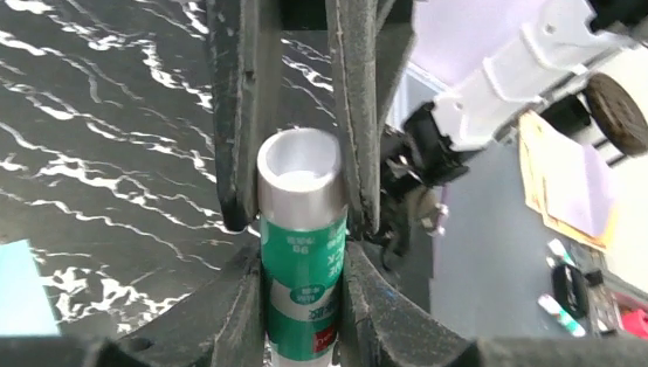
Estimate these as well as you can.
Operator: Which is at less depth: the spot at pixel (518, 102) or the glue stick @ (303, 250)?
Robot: The glue stick @ (303, 250) is closer to the camera.
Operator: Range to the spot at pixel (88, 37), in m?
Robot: 0.52m or so.
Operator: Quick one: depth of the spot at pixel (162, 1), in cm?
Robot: It's about 60cm away.
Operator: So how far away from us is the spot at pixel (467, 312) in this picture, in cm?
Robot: The camera is 66cm from the spot at pixel (467, 312).
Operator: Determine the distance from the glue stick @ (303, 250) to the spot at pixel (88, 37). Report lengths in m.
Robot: Around 0.50m, point to point.
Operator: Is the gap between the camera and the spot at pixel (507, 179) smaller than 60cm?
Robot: no
